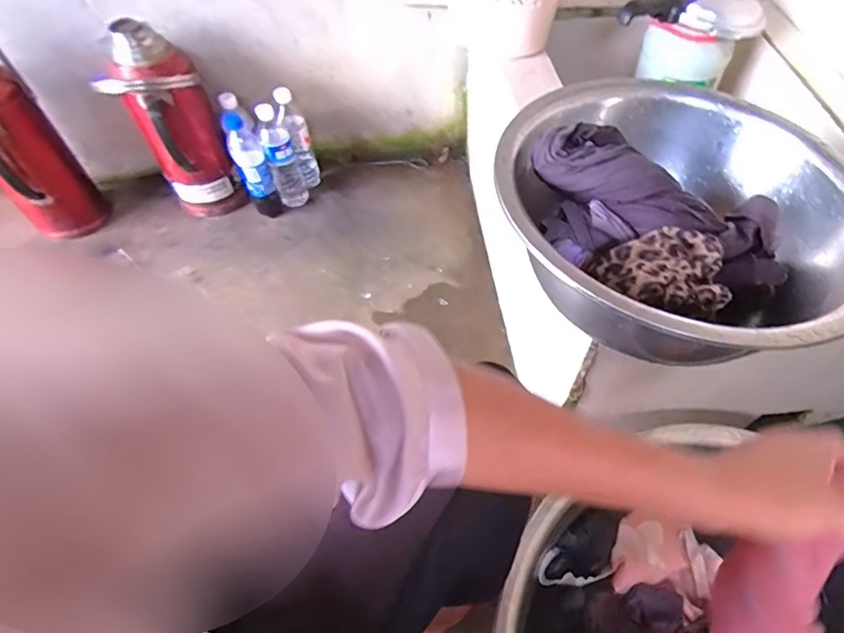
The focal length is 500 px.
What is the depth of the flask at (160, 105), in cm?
103.0
